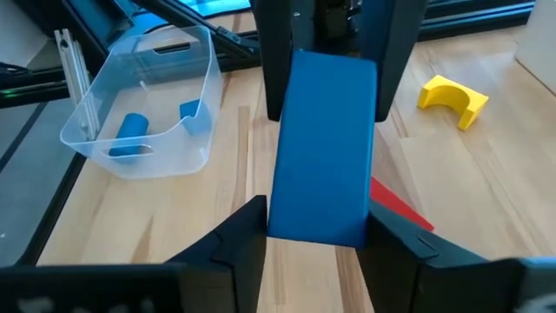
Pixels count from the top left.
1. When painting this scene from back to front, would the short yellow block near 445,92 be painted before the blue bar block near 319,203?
yes
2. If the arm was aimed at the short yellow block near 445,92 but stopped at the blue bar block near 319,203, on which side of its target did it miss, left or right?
left
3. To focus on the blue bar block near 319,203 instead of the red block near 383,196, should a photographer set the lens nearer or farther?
nearer
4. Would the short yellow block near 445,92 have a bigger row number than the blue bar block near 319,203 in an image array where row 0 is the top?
no
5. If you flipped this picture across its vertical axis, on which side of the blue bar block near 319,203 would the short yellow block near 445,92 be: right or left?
left
